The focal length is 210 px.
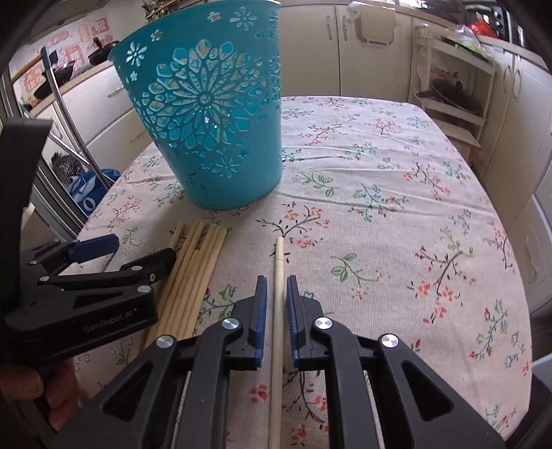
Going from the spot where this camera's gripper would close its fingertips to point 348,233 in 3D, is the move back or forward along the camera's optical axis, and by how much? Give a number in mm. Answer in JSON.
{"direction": "forward", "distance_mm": 20}

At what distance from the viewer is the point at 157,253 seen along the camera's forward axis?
5.37 inches

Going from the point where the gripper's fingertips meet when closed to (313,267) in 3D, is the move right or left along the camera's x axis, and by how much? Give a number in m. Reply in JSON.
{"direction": "right", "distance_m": 0.022}

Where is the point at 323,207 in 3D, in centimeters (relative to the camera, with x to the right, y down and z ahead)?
(3.7, -1.9, 16.9)

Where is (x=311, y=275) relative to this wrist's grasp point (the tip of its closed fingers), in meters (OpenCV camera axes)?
(0.021, -0.008, 0.004)

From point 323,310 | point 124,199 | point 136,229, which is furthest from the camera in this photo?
point 124,199

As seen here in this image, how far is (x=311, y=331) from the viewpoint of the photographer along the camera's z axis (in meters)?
0.076

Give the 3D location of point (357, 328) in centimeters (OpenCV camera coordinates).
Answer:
(4.6, 5.6, 10.6)

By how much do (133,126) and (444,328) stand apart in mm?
1455

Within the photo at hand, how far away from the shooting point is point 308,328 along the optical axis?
7.8cm

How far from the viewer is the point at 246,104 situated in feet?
0.383

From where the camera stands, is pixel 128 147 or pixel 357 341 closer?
pixel 357 341

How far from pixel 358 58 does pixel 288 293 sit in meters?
1.131

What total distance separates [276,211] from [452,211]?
16.2 cm

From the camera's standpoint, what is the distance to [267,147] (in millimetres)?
155

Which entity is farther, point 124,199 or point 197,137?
point 124,199

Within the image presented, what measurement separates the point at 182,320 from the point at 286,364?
7.2 centimetres

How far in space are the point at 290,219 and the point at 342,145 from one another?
0.411 feet

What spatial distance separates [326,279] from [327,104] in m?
0.308

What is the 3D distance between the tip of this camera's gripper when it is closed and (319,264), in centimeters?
3.2

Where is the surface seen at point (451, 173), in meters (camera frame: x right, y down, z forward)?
(0.196, -0.065, 0.172)

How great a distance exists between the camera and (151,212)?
0.641 feet

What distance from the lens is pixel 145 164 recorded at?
0.268 m

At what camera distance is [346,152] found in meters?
0.213

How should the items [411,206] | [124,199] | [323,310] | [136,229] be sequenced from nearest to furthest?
[323,310], [411,206], [136,229], [124,199]

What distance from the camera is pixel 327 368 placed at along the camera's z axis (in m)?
0.061

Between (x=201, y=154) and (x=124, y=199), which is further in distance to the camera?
(x=124, y=199)
